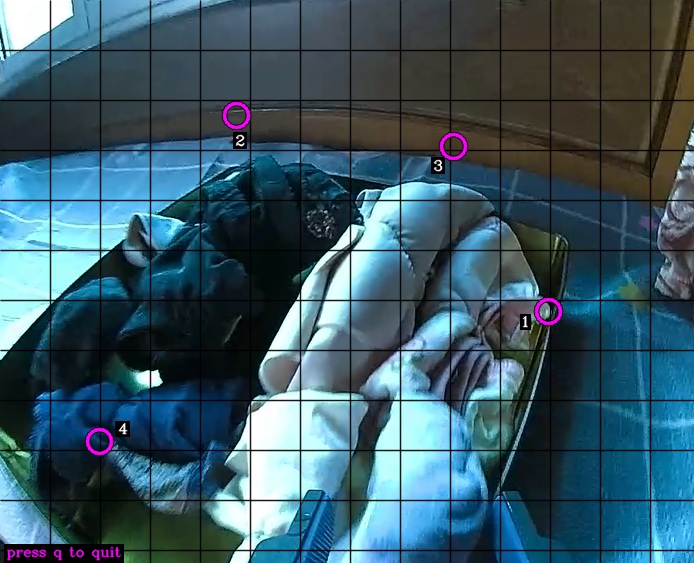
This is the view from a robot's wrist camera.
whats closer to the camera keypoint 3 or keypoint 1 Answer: keypoint 1
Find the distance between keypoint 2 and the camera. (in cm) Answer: 47.6
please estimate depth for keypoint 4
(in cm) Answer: 17.9
